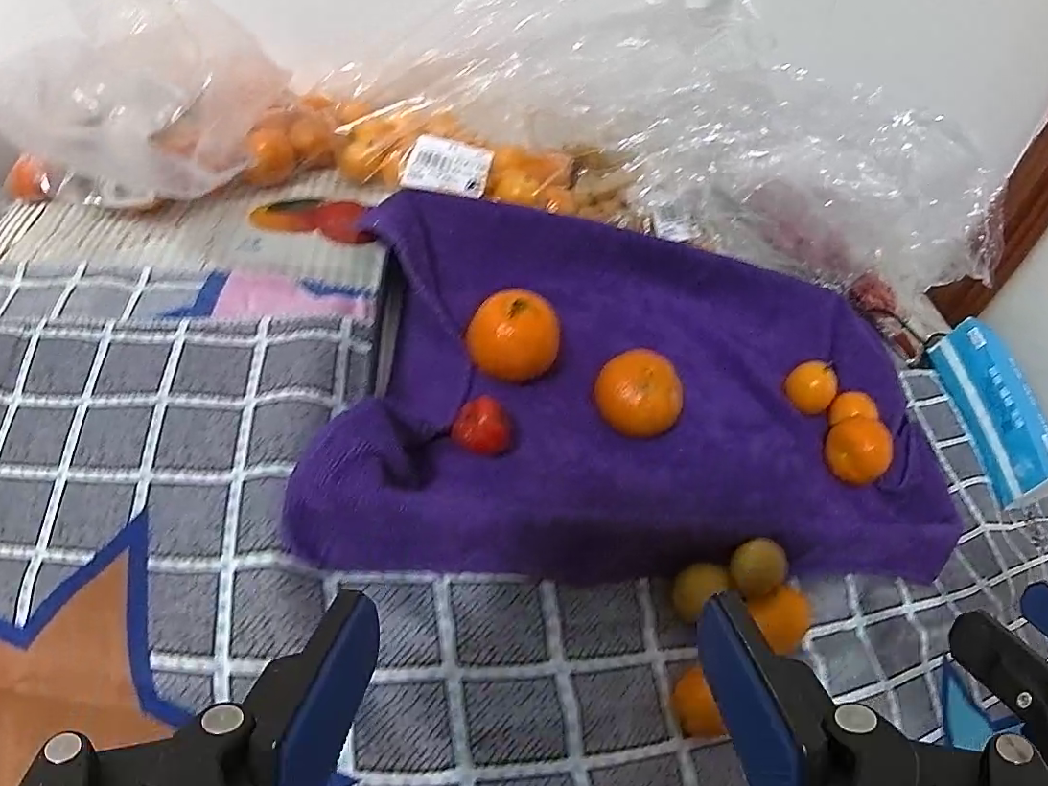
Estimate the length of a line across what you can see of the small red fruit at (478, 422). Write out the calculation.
True size: about 2.5 cm
Edges: (458, 412), (512, 439)
Size in pixels = sqrt((512 - 458)^2 + (439 - 412)^2) = 60 px
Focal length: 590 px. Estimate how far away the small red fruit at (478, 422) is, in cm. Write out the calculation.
Depth = focal length * true size / size in pixels = 590 * 2.5 / 60 = 24.6 cm
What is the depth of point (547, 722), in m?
0.20
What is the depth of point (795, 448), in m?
0.32
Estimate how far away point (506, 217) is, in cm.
32.0
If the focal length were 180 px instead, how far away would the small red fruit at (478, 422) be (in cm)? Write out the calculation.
Depth = focal length * true size / size in pixels = 180 * 2.5 / 60 = 7.5 cm
